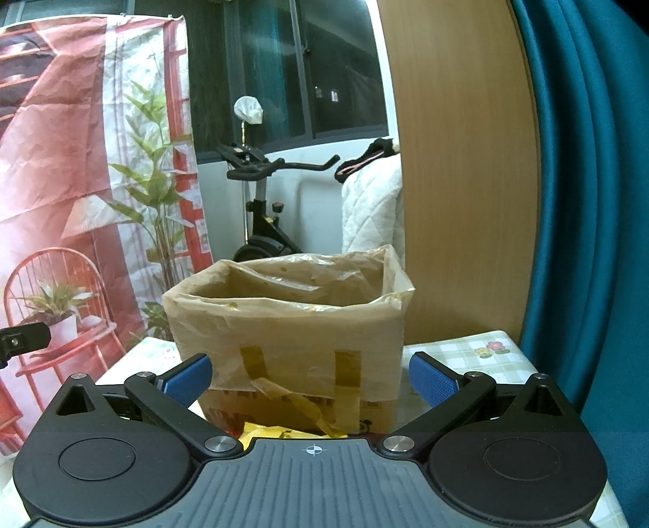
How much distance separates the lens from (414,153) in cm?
59.6

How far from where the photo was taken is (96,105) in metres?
0.756

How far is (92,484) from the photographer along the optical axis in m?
0.035

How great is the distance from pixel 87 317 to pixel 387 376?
42.02 inches

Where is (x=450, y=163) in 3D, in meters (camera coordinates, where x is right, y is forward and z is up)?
(0.294, 0.558, 0.256)

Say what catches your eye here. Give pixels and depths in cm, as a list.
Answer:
- cardboard box [292, 325]: 32.0 cm

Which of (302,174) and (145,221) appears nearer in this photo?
(145,221)

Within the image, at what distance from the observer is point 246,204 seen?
1441mm

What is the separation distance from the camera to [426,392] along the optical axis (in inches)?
4.10

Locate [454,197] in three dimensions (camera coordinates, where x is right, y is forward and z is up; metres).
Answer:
(0.307, 0.585, 0.187)

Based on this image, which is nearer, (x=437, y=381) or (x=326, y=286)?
(x=437, y=381)

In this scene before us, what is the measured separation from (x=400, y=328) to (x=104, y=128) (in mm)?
1171

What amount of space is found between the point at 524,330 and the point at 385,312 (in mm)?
510

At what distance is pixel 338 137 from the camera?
1.469 m

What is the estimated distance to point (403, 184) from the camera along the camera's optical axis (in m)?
0.643

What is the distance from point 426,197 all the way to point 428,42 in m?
0.361

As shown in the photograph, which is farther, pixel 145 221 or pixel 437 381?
pixel 145 221

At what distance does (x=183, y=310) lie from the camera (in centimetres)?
35.6
